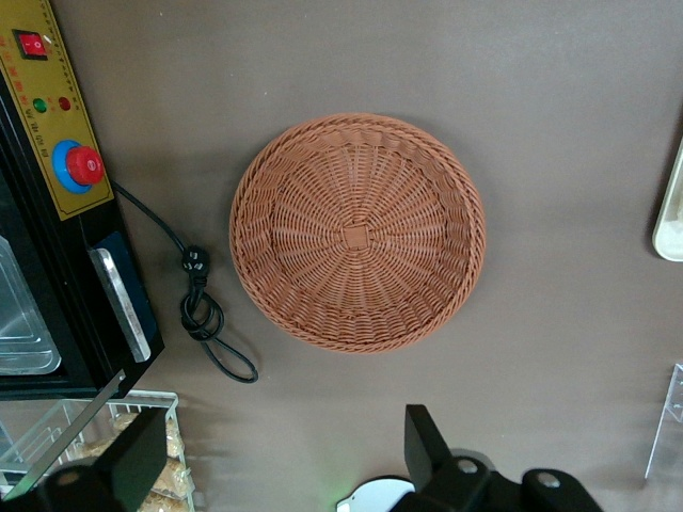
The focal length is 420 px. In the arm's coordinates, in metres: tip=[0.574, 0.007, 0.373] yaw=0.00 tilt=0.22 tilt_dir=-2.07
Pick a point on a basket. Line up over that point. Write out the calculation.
Basket: at (359, 229)
Where the gripper would land: (363, 201)
Offset right in the image ≈ -0.005 m
Offset up in the image ≈ -0.036 m
Image right, in the arm's axes = (cos(yaw), sin(yaw)) = (cos(0.00), sin(0.00)) = (1.000, 0.000)
Image up, in the arm's axes = (-sin(yaw), cos(yaw)) = (0.000, 1.000)
Move = offset right × image right + offset up × image up = -0.005 × (1.000, 0.000) + (-0.036) × (0.000, 1.000) = (-0.005, -0.036) m
Target = tip + move = (0.574, 0.007) + (-0.005, -0.036) = (0.569, -0.029) m
Distance to move = √((-0.005)² + (-0.036)²) = 0.036 m
Lined up before the move (within 0.02 m)? 0.036 ≥ 0.02, so no
